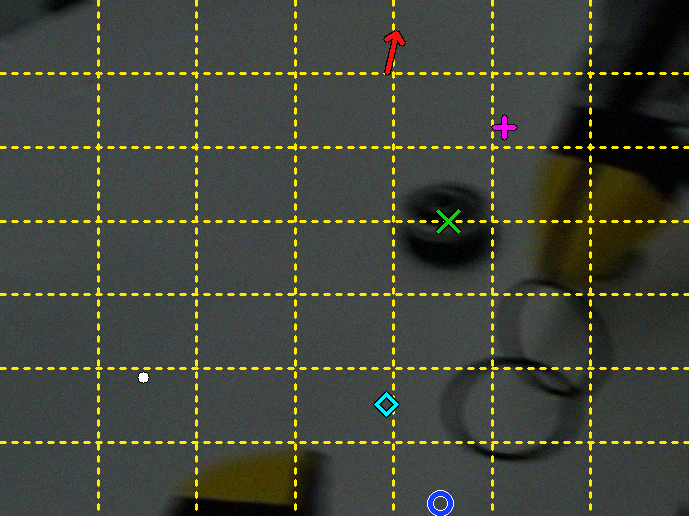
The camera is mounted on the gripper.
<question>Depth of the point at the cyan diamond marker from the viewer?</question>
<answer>Estimated at 7.9 inches.</answer>
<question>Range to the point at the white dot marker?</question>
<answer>It's 9.2 inches away.</answer>
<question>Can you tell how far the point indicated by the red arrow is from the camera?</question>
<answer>20.4 inches or so.</answer>
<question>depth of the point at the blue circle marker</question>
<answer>It's 6.5 inches away.</answer>
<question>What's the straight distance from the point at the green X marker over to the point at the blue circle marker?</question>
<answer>Close to 4.9 inches.</answer>
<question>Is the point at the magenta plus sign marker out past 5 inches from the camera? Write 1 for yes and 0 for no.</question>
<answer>1</answer>
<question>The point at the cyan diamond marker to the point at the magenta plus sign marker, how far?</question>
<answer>It comes to 8.4 inches.</answer>
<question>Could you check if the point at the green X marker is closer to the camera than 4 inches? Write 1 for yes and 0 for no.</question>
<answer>0</answer>
